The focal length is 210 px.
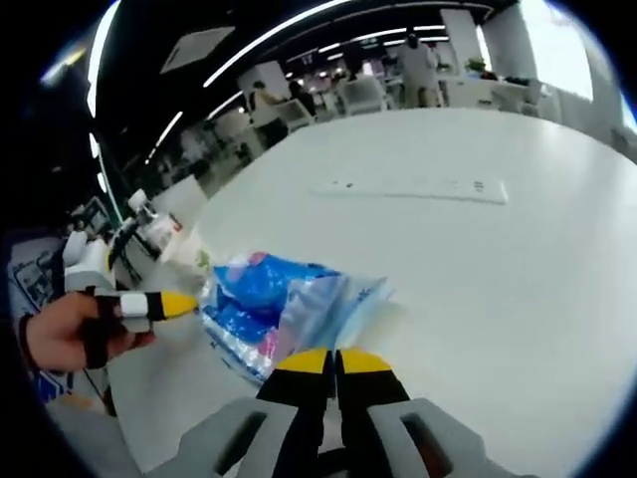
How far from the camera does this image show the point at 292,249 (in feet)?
0.88

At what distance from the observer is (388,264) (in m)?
0.20

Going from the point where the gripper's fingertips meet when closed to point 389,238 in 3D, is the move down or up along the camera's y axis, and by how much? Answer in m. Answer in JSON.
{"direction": "up", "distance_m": 0.067}

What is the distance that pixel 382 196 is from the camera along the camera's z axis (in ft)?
0.92

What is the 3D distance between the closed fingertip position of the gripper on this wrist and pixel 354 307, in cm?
1.9

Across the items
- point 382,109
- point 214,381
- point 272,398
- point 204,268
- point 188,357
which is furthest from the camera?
point 382,109

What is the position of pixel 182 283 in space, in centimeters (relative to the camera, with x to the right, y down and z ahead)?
(-26.7, 6.3, 31.4)

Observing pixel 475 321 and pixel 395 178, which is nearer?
pixel 475 321

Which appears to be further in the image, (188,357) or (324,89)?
(324,89)

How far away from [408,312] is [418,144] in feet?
1.19

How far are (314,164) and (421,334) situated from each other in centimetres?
42.4

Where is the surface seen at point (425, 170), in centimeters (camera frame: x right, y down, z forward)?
(15.4, -12.4, 29.5)

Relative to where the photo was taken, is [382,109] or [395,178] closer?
[395,178]

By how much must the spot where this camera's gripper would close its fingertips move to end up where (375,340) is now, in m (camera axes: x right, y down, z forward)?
(0.026, 0.017, 0.026)

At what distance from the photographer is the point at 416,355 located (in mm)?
133

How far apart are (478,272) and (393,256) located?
0.285ft

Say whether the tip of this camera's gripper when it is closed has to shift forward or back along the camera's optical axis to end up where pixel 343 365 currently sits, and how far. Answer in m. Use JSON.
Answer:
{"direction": "back", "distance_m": 0.043}

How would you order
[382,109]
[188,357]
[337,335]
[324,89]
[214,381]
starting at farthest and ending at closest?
1. [324,89]
2. [382,109]
3. [188,357]
4. [214,381]
5. [337,335]

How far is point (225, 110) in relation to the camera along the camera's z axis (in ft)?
12.16

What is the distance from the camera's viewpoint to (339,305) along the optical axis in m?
0.13

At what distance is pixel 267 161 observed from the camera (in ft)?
2.13

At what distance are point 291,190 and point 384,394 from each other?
38.7cm

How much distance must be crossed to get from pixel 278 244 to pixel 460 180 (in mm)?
278

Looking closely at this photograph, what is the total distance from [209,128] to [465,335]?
5600 mm

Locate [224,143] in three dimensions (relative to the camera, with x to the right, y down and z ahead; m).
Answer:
(-2.428, -2.445, 4.035)

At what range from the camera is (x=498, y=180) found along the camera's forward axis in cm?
22.3

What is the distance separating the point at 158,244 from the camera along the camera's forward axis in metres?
0.25
